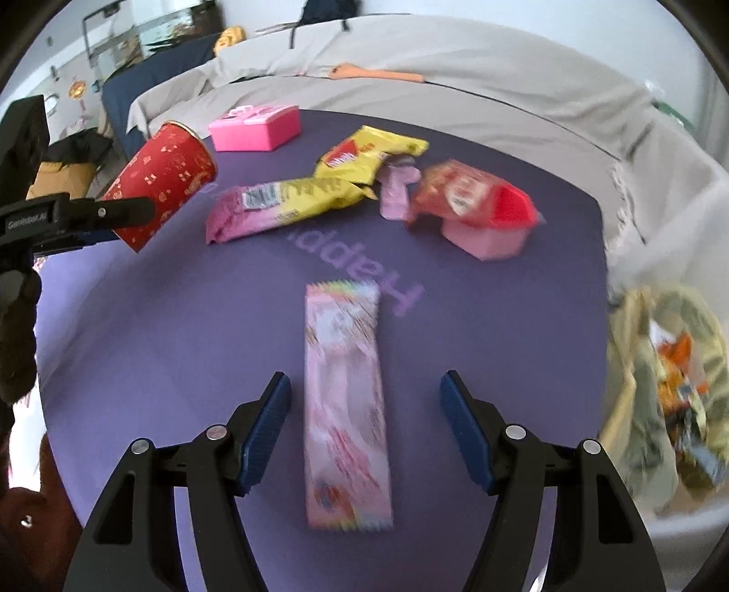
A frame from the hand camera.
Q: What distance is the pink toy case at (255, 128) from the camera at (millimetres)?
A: 270
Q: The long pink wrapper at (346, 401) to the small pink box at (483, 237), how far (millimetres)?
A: 125
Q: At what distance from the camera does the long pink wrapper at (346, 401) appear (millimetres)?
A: 117
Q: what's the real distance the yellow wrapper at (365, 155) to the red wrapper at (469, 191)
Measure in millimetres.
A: 114
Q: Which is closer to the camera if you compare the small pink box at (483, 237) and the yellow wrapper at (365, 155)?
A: small pink box
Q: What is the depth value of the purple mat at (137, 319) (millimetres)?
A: 148
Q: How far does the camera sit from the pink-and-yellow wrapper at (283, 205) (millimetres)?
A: 180
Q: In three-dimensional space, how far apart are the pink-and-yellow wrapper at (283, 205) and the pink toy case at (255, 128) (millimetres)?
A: 185
